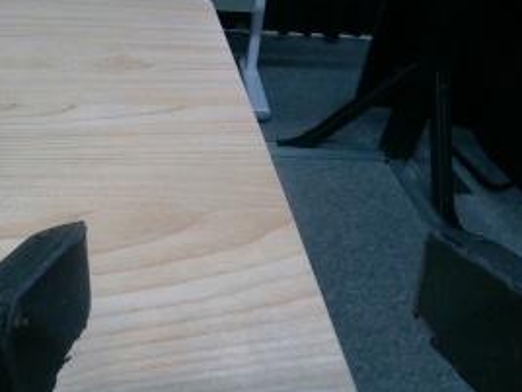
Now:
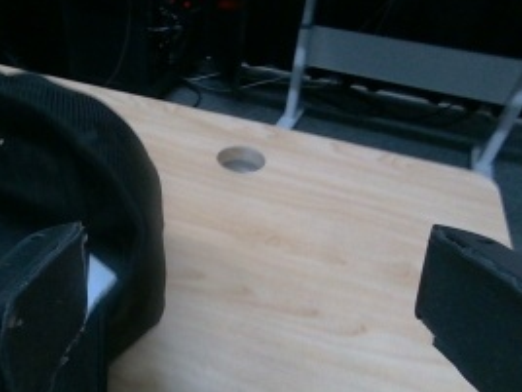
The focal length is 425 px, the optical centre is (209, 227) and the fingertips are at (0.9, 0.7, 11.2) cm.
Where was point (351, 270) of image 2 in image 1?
[60, 69]
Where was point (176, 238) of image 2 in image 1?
out of view
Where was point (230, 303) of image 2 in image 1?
out of view
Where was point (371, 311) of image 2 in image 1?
[80, 93]
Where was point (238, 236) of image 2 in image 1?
out of view
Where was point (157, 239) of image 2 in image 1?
out of view
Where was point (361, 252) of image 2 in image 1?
[71, 56]
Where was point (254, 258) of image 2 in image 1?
out of view
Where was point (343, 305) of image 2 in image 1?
[48, 94]
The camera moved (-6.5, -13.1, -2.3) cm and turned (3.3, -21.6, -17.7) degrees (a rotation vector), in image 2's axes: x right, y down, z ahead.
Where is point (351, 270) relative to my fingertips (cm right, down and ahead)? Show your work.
Match in image 1: (60, 69)
Lens distortion: small
With the camera's turn undone = (60, 69) rotated by (-3.3, 21.6, 17.7) degrees = (272, 90)
Parallax in y = 90 - 270 = -180 px
Pixels from centre = 90 - 227 = -137 px
Depth = (focal length * move down - pixels from centre * move ahead) / parallax = (425 * (-13.1) - (-137) * (-2.3)) / (-180) = (-5567.5 - 315.1) / (-180) = -5882.6 / (-180) = 32.7 cm
Right of the camera = (x - centre x) * depth / focal length = (351 - 209) * 32.7 / 425 = 10.9 cm
Down from the camera = (y - centre y) * depth / focal length = (270 - 227) * 32.7 / 425 = 3.3 cm
Offset = (right, down, depth) - fingertips = (10.9, 3.3, 32.7) - (0.9, 0.7, 11.2) = (10.0, 2.6, 21.5) cm
If I closed now, would that point be between the fingertips? no
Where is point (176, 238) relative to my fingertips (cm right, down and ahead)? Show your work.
Match in image 1: out of view, so can't triangulate
Depth ≈ 34.3 cm
Right of the camera = (x - centre x) * depth / focal length = (176 - 209) * 34.3 / 425 = -2.7 cm
Down from the camera = (y - centre y) * depth / focal length = (238 - 227) * 34.3 / 425 = 0.9 cm
Offset = (right, down, depth) - fingertips = (-2.7, 0.9, 34.3) - (0.9, 0.7, 11.2) = (-3.6, 0.2, 23.1) cm
If I closed now, would that point be between the fingertips? no
